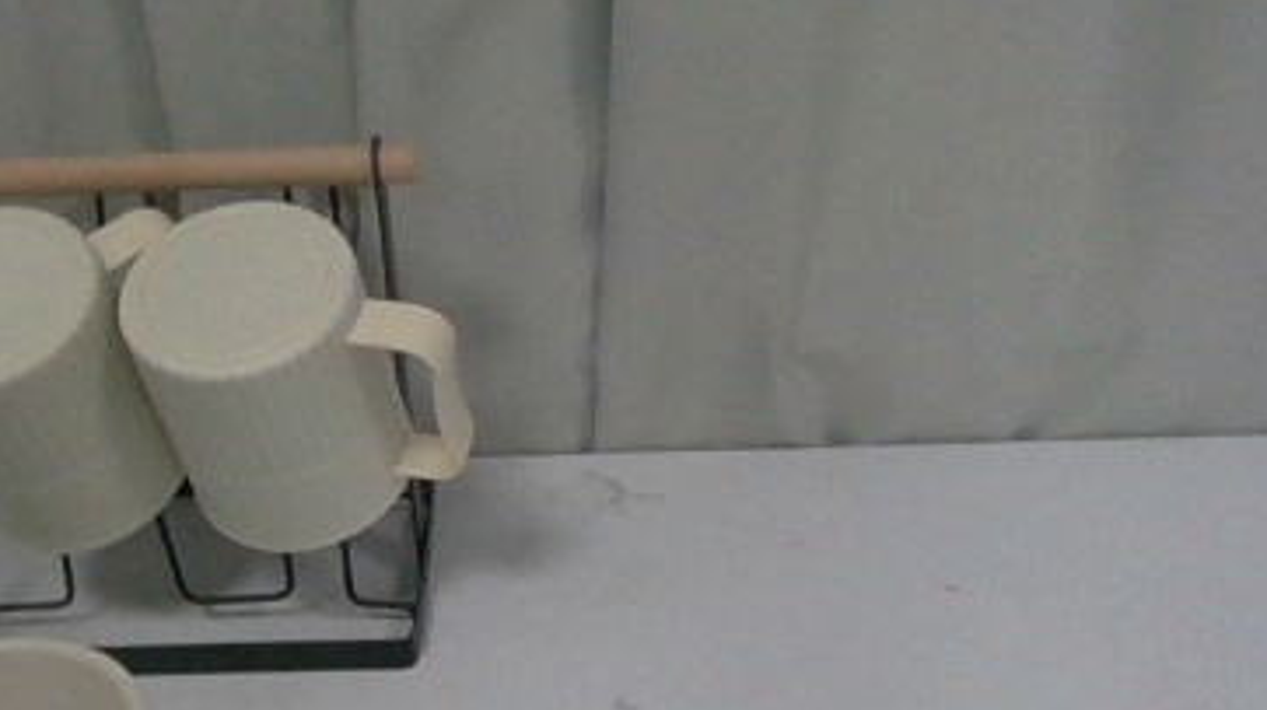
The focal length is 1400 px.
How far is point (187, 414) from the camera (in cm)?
42.9
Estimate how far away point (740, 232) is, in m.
0.56
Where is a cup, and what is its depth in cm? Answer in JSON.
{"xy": [260, 341], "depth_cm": 41.5}
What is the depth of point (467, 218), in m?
0.56
